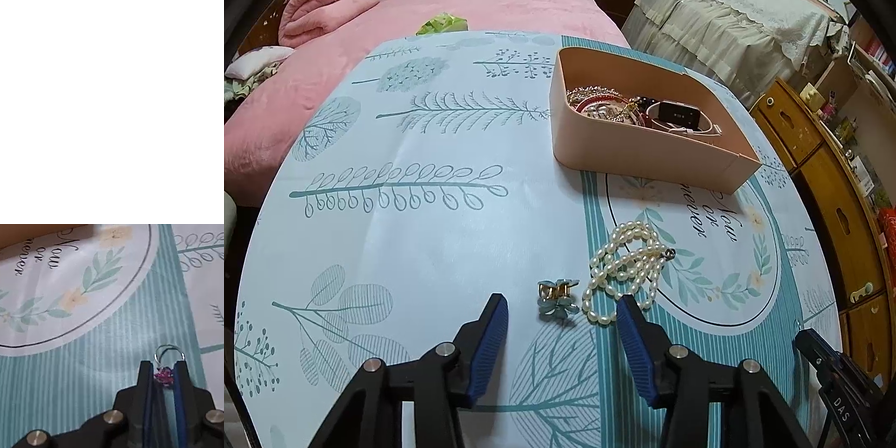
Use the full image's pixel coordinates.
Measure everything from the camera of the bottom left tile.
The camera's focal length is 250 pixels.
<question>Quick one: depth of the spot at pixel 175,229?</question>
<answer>Somewhere near 18.4 centimetres.</answer>
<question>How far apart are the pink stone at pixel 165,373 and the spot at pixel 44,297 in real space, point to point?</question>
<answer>Roughly 10.8 centimetres.</answer>
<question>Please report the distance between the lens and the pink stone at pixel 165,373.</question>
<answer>Approximately 13.1 centimetres.</answer>
